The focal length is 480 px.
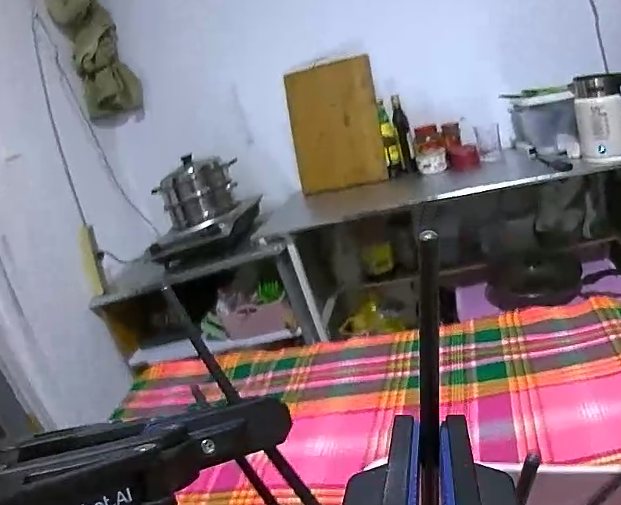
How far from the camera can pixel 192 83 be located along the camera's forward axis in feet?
5.583

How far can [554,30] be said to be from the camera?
4.455 ft

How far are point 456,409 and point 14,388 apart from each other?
149.3cm

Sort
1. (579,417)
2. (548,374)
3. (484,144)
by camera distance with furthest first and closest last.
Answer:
(484,144) > (548,374) > (579,417)

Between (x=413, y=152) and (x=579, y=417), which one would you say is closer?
(x=579, y=417)

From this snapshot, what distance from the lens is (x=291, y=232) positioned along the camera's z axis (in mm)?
1328

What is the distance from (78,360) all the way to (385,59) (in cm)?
140.0

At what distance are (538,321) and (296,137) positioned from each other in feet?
4.126

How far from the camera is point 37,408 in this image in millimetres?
1336

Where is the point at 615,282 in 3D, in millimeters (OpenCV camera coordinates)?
(882, 70, 1204)

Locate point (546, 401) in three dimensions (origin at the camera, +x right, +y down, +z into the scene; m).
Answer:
(0.225, 0.143, 0.412)

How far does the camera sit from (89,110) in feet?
5.461

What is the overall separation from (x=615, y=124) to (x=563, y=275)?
1.545 ft

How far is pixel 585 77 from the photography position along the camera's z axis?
41.28 inches

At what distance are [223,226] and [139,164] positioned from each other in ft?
2.239

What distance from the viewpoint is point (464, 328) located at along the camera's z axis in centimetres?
59.8

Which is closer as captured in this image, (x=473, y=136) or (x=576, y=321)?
(x=576, y=321)

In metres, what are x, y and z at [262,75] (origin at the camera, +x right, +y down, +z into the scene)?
(-0.192, -0.628, 1.646)

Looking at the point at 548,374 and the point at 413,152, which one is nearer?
the point at 548,374

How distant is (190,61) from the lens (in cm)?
167.5

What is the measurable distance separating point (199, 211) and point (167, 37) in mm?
729

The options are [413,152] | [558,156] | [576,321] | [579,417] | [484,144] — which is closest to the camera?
[579,417]

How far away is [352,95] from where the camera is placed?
1545 millimetres
